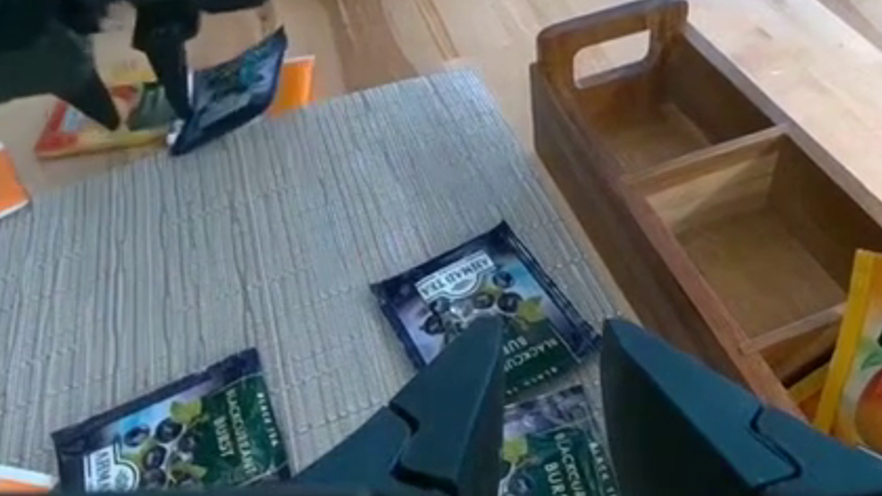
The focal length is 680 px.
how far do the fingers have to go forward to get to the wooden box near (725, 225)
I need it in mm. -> 160mm
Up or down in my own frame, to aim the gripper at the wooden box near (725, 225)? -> down
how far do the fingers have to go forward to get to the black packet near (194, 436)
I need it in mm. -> 108mm
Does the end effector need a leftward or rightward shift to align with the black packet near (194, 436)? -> left
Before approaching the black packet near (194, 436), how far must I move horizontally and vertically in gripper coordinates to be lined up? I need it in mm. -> left: 122mm / down: 101mm
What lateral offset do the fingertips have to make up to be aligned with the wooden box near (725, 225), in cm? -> right: 8cm
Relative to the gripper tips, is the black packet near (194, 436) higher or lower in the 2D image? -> lower
